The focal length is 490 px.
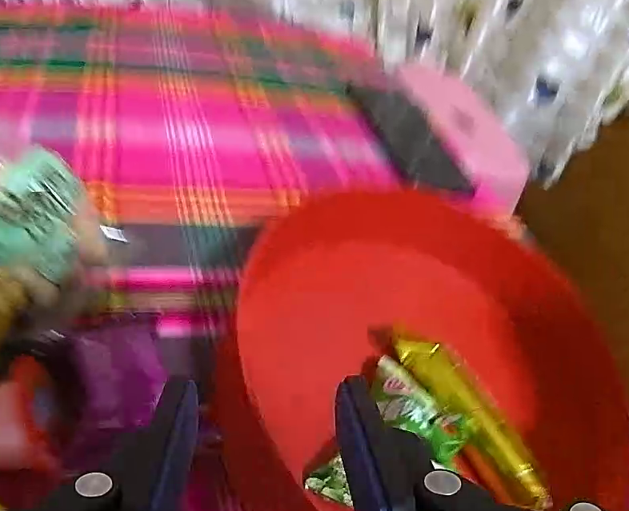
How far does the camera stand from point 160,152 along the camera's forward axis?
30.9 cm

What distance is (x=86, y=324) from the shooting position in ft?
0.672

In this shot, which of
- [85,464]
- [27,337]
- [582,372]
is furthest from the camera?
[582,372]

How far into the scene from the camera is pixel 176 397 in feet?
0.358

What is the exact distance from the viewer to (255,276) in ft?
0.680

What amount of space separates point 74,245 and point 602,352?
0.282 m

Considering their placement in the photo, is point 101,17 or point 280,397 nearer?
point 280,397

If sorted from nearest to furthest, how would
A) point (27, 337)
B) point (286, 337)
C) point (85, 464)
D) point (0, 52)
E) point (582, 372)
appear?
point (85, 464) → point (27, 337) → point (286, 337) → point (582, 372) → point (0, 52)

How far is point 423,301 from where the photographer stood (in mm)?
289

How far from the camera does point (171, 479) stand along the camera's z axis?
87 mm

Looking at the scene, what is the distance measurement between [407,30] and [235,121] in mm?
504

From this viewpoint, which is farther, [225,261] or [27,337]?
[225,261]

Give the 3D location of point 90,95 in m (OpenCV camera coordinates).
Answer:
(-0.165, -0.122, 0.327)

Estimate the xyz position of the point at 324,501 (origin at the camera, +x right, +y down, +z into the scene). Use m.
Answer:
(0.006, 0.098, 0.181)

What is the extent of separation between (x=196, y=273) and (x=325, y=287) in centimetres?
6.8

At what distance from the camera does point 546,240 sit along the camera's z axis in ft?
3.388

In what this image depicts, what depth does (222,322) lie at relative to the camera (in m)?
0.235

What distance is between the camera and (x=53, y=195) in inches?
7.45

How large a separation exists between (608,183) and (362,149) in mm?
758

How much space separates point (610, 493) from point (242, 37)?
0.513 metres

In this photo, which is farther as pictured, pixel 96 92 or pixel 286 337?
pixel 96 92

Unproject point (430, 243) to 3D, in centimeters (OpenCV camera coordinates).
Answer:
(7.2, -0.8, 30.0)

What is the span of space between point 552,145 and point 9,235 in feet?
3.161
